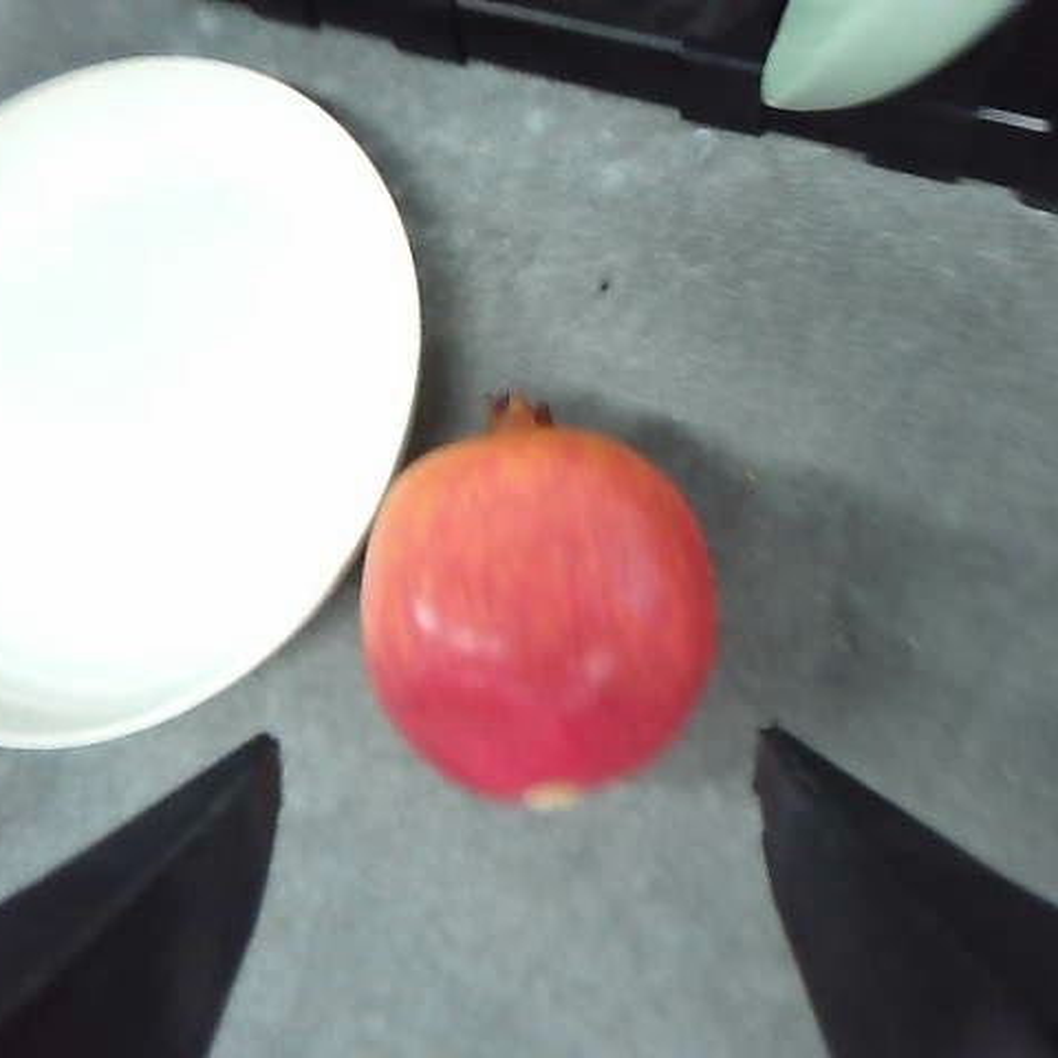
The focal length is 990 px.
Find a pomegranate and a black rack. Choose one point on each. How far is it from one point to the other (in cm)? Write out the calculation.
Pomegranate: pixel (536, 607), depth ≈ 18.5 cm
Black rack: pixel (1032, 111), depth ≈ 23.1 cm
Offset in the image plane ≈ 16.0 cm
Depth offset = 23.1 - 18.5 = 4.6 cm
Total distance = √(offset in the image plane² + depth offset²) = √(16.0² + 4.6²) = 16.6 cm
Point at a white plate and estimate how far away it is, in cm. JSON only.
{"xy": [111, 369], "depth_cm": 30.8}
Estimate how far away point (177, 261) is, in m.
0.31
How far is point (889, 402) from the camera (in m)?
0.24
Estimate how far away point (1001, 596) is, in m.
0.23
